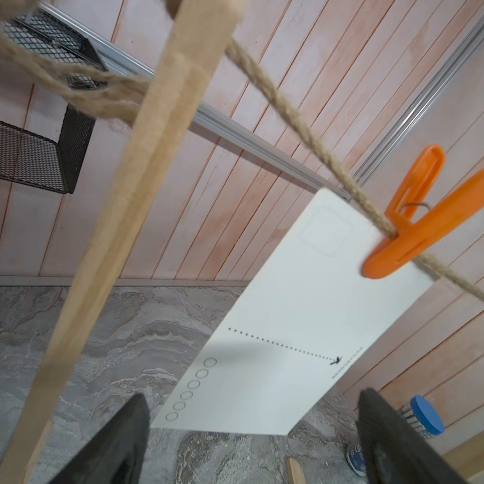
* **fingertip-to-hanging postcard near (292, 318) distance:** 4.3 cm.
